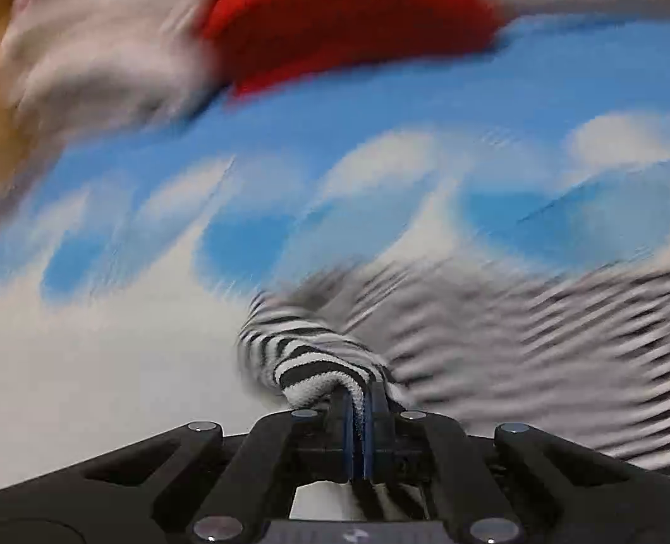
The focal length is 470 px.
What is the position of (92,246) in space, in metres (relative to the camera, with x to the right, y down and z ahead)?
(-0.361, -0.038, 0.630)

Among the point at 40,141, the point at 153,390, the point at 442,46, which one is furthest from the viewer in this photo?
the point at 40,141

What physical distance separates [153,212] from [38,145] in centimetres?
69.7

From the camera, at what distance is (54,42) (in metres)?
0.875

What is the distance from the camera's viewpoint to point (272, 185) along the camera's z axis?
2.008 feet

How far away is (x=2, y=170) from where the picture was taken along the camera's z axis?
39.06 inches

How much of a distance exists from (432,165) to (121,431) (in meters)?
0.452

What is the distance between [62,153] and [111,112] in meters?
0.200

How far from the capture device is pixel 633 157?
0.472 meters

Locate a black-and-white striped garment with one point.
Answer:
(657, 362)

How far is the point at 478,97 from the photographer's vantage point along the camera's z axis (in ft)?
2.225

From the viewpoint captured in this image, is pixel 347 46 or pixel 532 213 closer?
pixel 532 213

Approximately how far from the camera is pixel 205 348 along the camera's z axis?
41.5 centimetres

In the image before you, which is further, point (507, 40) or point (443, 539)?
point (507, 40)

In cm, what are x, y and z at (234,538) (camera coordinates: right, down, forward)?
(-1.5, 3.7, 5.7)

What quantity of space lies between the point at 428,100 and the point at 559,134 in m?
0.237

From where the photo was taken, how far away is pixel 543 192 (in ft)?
1.530

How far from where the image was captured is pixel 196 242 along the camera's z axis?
55.6cm
